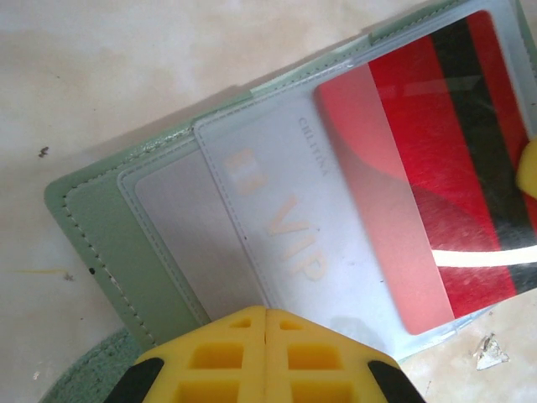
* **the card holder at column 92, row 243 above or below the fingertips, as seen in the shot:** above
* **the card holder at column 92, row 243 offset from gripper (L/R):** left: 4 centimetres
